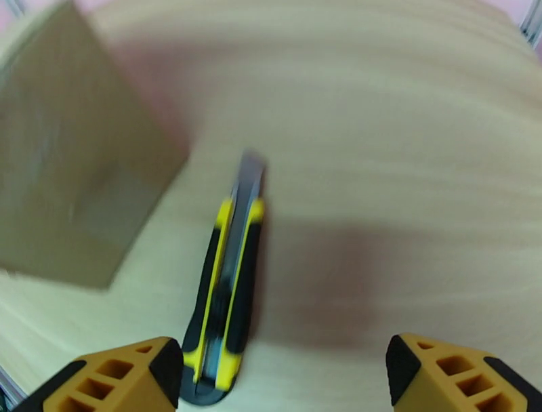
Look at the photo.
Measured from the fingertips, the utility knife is 9 cm away.
